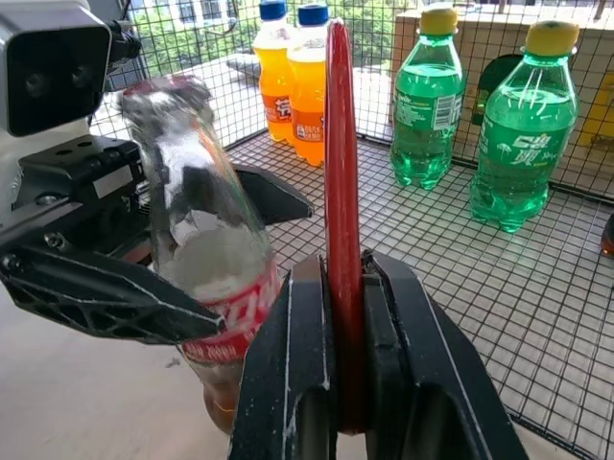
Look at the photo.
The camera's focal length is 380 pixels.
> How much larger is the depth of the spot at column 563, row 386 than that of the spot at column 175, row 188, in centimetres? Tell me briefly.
It's 9.3 centimeters farther away.
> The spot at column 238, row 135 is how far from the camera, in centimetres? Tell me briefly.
I'd say 50.6 centimeters.
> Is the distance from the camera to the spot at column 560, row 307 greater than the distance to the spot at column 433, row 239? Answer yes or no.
No
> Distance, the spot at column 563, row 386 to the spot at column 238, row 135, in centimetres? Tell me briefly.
43.3 centimeters
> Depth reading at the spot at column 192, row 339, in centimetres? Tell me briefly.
The camera is 11.9 centimeters from the spot at column 192, row 339.
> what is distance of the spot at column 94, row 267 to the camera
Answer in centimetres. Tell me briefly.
It's roughly 11.8 centimeters from the lens.
